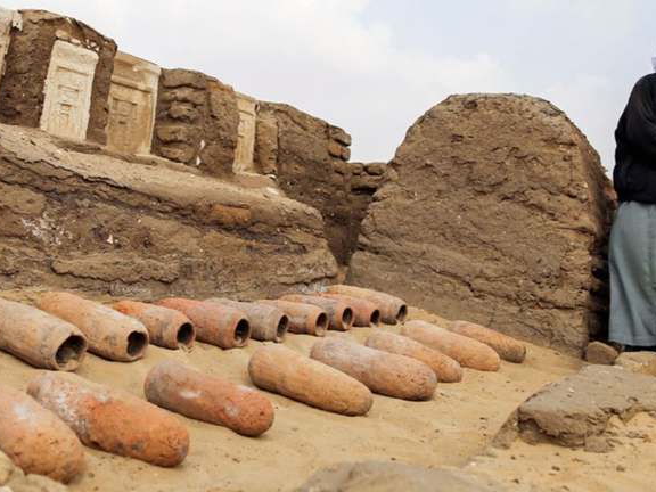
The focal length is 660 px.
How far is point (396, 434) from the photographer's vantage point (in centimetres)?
298

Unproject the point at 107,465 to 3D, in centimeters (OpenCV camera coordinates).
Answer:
(-75, 75, 223)

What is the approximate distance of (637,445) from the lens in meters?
2.54

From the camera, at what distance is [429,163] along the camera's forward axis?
6487 millimetres

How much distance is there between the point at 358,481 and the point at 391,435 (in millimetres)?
1111

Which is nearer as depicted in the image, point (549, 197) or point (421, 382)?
point (421, 382)

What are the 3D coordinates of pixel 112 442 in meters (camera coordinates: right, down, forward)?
(-0.77, 0.70, 2.31)

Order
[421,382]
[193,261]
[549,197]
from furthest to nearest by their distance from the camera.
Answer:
[549,197], [193,261], [421,382]

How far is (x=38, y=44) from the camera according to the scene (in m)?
5.30

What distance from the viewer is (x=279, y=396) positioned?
11.0 ft

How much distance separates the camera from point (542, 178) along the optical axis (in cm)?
598

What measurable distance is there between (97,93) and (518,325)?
13.9 feet

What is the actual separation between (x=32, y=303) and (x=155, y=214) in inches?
48.0

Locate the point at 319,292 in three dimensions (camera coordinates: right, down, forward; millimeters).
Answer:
(-80, 427, 6082)

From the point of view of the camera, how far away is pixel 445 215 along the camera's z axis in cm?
629

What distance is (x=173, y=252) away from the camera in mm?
4844

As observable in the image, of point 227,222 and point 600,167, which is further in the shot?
point 600,167

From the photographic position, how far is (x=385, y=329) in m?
5.30

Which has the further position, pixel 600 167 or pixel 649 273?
pixel 600 167

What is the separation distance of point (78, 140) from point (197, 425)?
3.16 m

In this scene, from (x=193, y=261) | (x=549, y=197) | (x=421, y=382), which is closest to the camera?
(x=421, y=382)

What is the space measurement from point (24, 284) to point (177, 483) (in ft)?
7.43

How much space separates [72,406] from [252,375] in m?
1.17
